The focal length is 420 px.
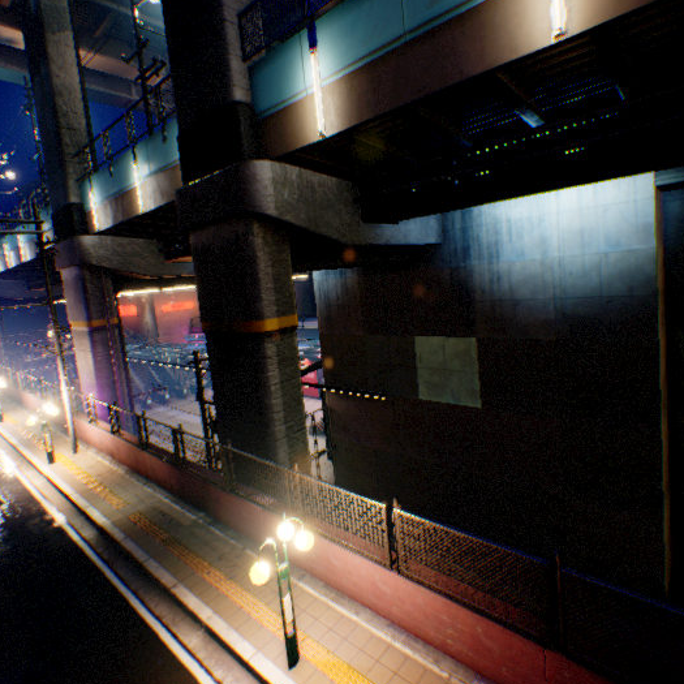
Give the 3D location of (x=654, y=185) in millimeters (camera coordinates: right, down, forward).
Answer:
(9596, -4840, 12618)

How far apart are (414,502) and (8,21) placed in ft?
120

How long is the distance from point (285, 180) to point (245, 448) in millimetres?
7969

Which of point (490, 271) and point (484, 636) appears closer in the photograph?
point (484, 636)

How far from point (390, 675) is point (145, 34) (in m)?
37.5

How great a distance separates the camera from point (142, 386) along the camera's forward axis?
1964 inches

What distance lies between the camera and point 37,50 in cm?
1921

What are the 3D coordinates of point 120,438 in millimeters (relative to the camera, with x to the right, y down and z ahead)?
(-8093, 3460, 15393)

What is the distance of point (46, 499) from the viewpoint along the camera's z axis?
13.9 meters

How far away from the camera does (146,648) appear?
25.8 ft

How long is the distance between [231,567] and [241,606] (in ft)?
4.08

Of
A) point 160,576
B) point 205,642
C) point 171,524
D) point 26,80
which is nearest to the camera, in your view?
point 205,642

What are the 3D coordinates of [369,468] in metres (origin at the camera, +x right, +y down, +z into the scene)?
(1.46, 6.69, 22.89)

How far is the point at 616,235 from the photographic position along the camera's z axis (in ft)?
44.2

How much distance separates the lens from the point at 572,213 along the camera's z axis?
14165 millimetres

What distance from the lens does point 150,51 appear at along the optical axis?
3055 cm

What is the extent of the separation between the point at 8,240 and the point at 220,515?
3355cm

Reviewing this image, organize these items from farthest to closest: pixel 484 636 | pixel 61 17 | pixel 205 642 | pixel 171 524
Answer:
pixel 61 17 > pixel 171 524 > pixel 205 642 > pixel 484 636

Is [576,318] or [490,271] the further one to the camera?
[490,271]

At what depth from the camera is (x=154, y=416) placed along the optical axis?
4216cm

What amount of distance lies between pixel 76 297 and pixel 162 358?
35.4m

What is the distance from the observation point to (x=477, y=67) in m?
7.00

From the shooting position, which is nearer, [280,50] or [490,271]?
[280,50]
